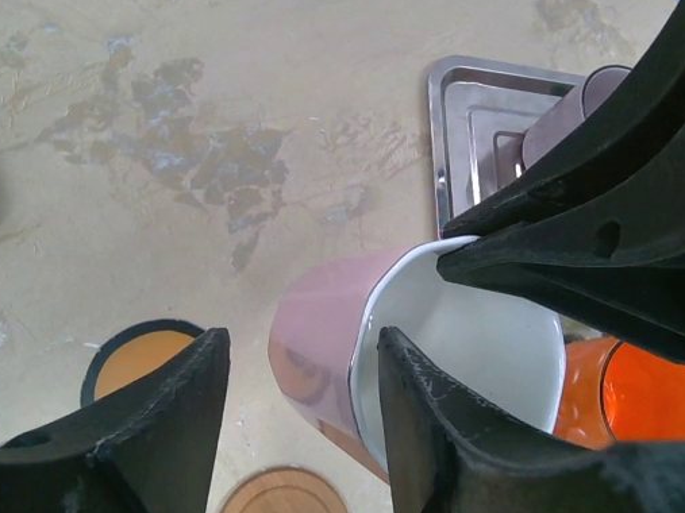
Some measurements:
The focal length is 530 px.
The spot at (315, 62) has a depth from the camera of 43.6 cm.
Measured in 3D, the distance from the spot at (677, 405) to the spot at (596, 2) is 41.4 cm.
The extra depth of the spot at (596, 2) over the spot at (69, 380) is 21.7 cm.
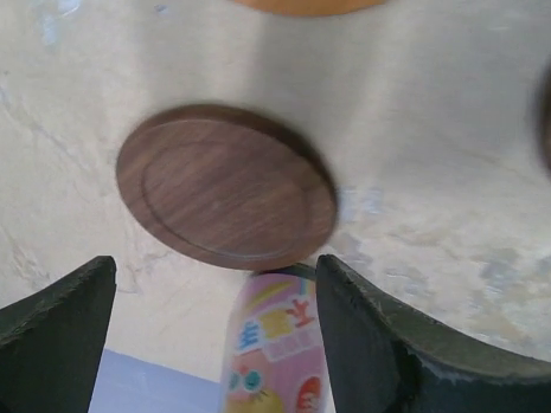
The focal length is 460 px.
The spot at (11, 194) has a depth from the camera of 21.6 cm.
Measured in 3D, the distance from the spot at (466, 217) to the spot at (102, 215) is 15.8 cm.
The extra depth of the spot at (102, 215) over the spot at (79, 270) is 9.3 cm.
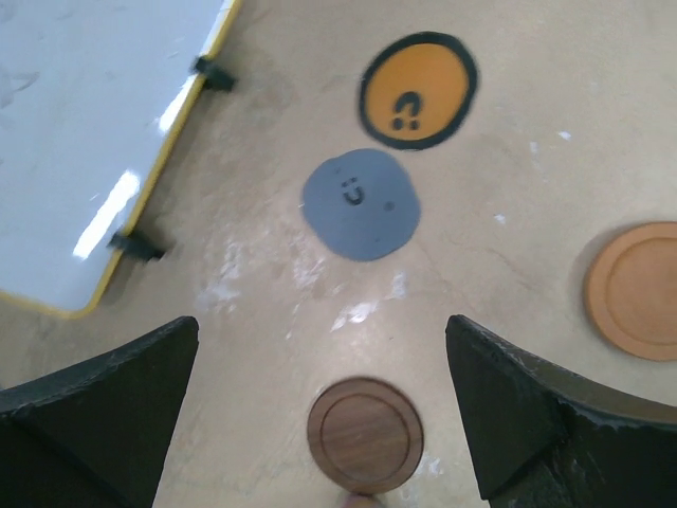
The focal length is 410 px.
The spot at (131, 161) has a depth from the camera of 30.8 cm.
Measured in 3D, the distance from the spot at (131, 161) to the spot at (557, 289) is 32.6 cm.
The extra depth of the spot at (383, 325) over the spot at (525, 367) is 22.0 cm.
